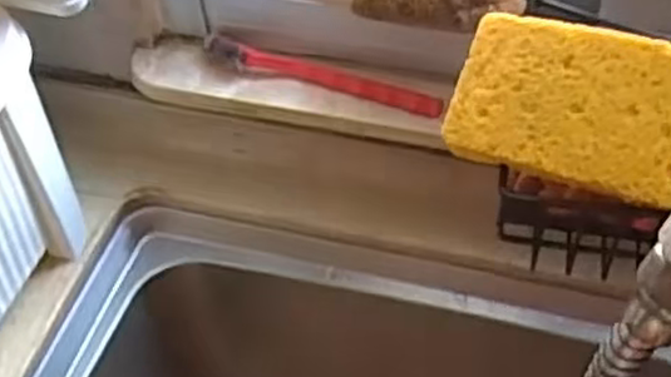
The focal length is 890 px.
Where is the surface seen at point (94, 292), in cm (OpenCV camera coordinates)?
(-16.6, 7.2, 62.6)

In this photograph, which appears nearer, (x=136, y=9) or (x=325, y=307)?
(x=136, y=9)

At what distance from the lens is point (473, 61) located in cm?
40.2

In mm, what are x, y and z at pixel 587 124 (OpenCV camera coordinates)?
(107, -27, 374)

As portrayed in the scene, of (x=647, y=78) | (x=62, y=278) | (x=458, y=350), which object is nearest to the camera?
(x=647, y=78)

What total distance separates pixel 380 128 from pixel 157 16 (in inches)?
6.98

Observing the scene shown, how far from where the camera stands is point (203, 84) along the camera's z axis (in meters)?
0.604

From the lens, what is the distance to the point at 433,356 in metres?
0.929

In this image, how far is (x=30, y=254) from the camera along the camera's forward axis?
0.574 metres

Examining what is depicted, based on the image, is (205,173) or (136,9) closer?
(136,9)

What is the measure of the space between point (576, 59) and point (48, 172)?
344mm

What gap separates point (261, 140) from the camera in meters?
0.685

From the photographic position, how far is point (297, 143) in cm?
68.4

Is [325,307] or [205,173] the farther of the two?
[325,307]

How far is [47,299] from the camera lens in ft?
1.954

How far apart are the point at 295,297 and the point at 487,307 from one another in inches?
15.09

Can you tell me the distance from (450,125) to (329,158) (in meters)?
0.291

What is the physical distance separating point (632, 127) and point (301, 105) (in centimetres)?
26.4

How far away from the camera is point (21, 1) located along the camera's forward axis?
0.512 meters

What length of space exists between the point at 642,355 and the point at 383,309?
68.0cm

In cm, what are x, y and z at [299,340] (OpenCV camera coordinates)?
(-3.9, 16.4, 96.9)

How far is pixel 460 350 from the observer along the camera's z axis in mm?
919

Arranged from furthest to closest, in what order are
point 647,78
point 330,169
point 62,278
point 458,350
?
1. point 458,350
2. point 330,169
3. point 62,278
4. point 647,78
